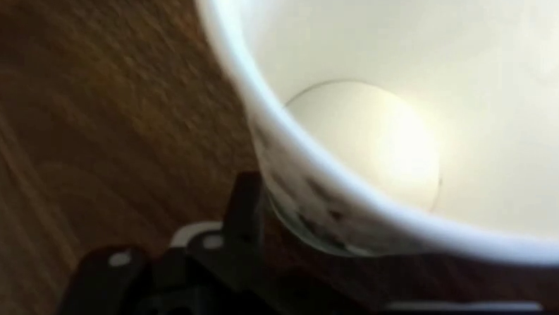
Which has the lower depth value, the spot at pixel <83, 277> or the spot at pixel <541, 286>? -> the spot at pixel <83, 277>
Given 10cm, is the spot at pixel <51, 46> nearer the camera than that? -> no
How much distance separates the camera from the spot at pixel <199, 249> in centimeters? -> 11.3cm
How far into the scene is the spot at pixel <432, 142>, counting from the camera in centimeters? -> 17.8cm
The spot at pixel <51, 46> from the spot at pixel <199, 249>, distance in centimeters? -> 11.3cm
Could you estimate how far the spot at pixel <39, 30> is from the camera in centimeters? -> 18.7cm
